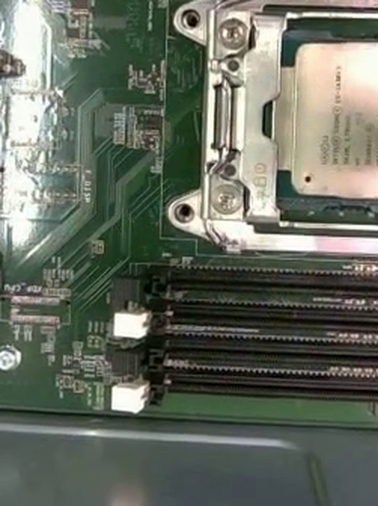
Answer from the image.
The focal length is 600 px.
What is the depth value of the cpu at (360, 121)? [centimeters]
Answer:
Roughly 16.0 centimeters.
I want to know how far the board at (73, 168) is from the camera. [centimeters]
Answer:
Roughly 17.6 centimeters.
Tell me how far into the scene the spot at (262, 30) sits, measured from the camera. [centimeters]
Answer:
Roughly 15.9 centimeters.
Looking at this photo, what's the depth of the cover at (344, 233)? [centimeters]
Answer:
Roughly 17.2 centimeters.
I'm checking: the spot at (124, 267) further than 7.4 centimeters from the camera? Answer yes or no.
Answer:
Yes.
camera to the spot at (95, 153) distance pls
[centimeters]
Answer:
Roughly 17.5 centimeters.
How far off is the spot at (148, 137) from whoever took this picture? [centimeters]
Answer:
Roughly 17.3 centimeters.
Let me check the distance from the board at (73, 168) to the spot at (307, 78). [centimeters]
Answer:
Roughly 7.3 centimeters.
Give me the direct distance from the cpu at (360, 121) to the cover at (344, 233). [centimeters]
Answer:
Roughly 3.3 centimeters.
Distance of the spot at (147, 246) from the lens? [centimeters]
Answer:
Roughly 17.9 centimeters.
